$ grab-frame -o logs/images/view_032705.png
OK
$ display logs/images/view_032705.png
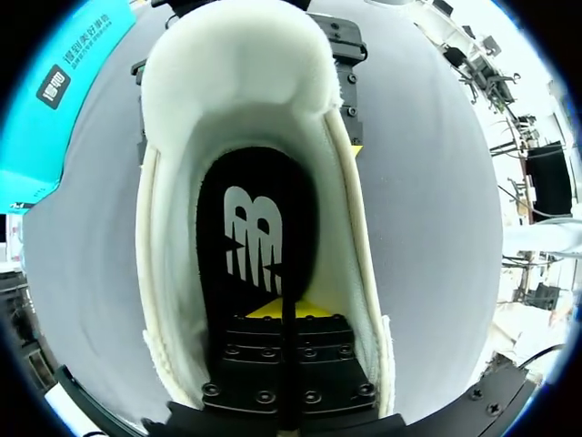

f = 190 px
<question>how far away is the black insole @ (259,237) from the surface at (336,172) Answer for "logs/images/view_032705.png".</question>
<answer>About 52 millimetres</answer>
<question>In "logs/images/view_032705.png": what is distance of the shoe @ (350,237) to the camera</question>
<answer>About 63 millimetres</answer>
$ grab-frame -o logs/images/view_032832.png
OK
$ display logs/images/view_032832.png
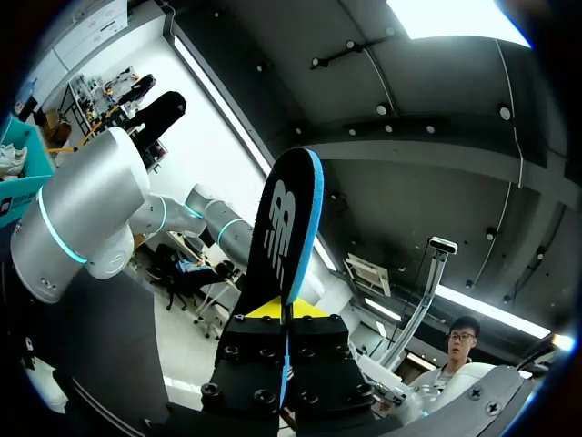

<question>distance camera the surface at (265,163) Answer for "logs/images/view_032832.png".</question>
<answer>About 3027 millimetres</answer>
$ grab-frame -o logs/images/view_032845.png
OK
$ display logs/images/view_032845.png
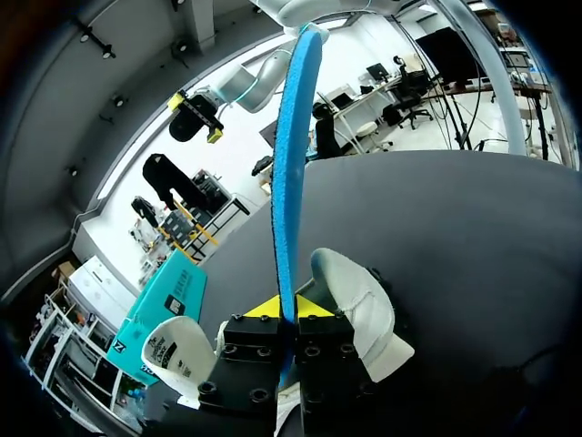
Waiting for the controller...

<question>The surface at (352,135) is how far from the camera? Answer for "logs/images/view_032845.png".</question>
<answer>About 2877 millimetres</answer>
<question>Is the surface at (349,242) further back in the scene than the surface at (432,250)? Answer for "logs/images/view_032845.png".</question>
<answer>Yes</answer>
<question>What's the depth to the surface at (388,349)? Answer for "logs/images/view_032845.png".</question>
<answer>About 102 millimetres</answer>
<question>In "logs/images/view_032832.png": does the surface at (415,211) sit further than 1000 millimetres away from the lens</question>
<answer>Yes</answer>
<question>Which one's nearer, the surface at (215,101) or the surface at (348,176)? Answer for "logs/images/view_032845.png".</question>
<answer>The surface at (215,101)</answer>
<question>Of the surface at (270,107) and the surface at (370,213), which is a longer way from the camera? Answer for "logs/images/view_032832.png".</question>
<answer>The surface at (370,213)</answer>
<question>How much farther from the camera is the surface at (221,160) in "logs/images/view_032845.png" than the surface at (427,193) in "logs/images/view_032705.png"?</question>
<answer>2680 millimetres</answer>
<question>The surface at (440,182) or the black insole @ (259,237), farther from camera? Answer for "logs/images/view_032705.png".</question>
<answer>The surface at (440,182)</answer>
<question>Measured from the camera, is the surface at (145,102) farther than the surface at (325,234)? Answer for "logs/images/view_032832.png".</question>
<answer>No</answer>
